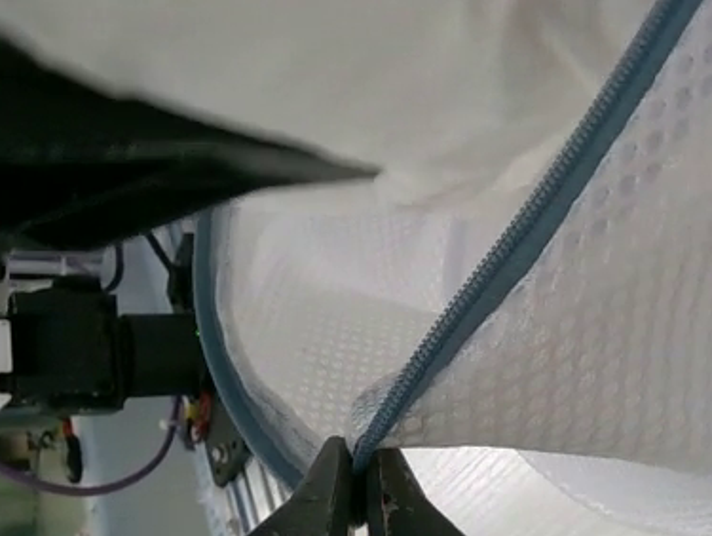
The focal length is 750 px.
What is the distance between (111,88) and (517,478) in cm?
20.8

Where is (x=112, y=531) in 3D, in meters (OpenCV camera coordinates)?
(-0.279, 0.301, 0.833)

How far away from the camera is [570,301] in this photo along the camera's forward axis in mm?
113

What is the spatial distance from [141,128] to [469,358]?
0.240 feet

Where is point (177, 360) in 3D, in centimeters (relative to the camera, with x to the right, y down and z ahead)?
(-12.8, 6.6, 53.3)

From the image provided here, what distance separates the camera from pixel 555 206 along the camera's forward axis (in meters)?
0.107

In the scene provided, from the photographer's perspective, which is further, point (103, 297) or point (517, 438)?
point (103, 297)

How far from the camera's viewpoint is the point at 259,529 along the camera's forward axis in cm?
9.3

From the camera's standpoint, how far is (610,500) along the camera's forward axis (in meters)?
0.233

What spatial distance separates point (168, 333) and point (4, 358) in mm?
112

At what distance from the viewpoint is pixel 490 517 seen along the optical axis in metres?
0.288

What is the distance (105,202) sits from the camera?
0.161m

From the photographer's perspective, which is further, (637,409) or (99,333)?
(99,333)

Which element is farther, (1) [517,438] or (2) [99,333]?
(2) [99,333]

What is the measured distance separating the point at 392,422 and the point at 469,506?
0.664 ft

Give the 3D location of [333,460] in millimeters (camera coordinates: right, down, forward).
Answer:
(-4, 32, 120)

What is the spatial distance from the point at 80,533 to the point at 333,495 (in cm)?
98.7

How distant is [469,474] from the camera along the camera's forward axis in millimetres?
300

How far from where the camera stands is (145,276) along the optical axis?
0.702m

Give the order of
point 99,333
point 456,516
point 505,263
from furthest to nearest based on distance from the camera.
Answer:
point 99,333, point 456,516, point 505,263

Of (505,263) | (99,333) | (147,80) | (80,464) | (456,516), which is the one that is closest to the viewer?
(505,263)

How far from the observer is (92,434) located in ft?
3.032

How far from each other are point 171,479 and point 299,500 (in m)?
0.588
